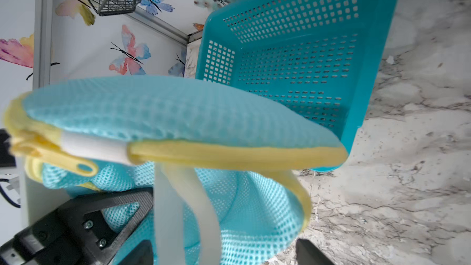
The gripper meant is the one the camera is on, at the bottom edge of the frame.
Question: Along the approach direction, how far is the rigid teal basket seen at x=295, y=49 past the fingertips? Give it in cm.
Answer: Around 36 cm.

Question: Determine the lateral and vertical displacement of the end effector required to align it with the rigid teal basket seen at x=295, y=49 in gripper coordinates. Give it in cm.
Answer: 15 cm to the right, then 10 cm up.

